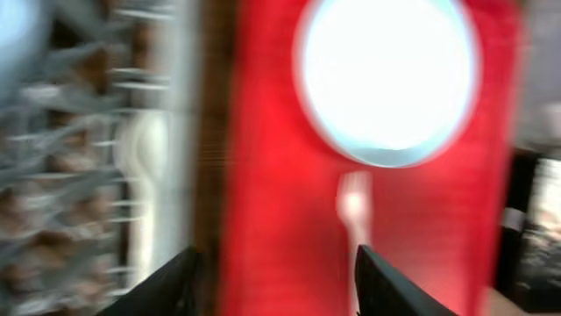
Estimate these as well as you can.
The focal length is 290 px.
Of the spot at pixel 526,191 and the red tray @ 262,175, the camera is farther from the spot at pixel 526,191.
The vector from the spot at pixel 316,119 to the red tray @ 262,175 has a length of 7.2 cm.
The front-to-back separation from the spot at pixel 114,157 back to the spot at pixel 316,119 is 5.2 cm.
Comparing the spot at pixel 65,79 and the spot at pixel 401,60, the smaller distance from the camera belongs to the spot at pixel 65,79.
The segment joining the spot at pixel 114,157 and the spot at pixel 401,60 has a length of 27.2 cm.
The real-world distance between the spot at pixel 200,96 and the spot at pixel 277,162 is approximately 8.8 cm.
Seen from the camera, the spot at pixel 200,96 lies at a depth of 23.3 cm.
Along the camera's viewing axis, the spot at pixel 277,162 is 25.9 cm out.
